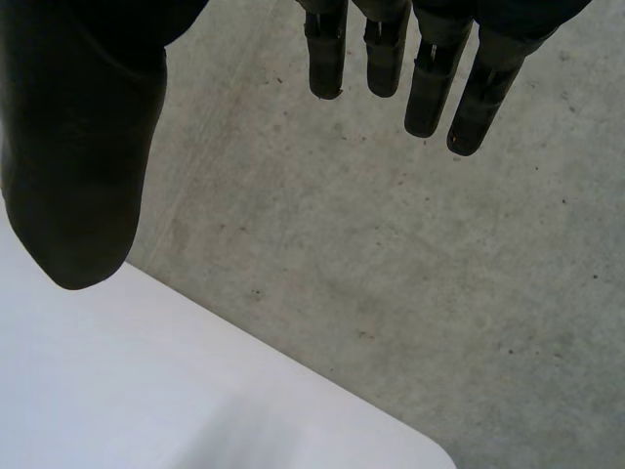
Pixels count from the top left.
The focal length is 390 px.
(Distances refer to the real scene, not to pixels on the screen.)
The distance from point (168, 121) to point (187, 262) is 258 mm.
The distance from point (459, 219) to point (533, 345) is 244 mm.
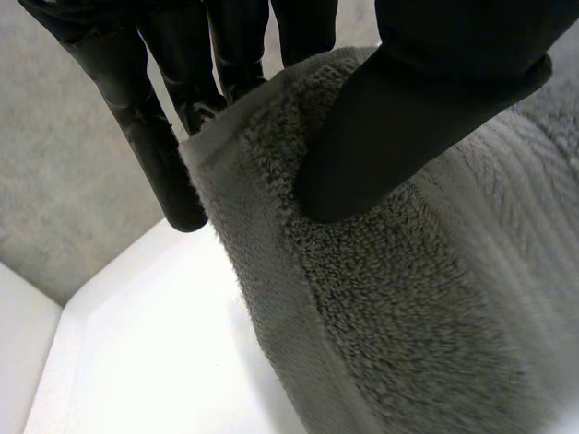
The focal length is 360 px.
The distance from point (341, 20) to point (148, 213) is 518 mm.
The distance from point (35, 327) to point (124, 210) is 219 mm.
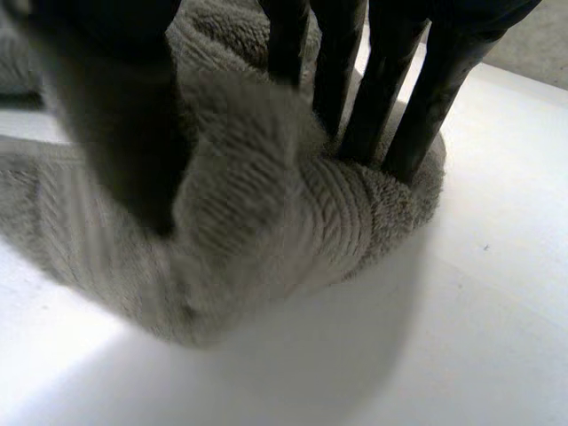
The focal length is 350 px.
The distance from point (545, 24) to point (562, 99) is 121 mm.
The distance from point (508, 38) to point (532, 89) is 105 mm.
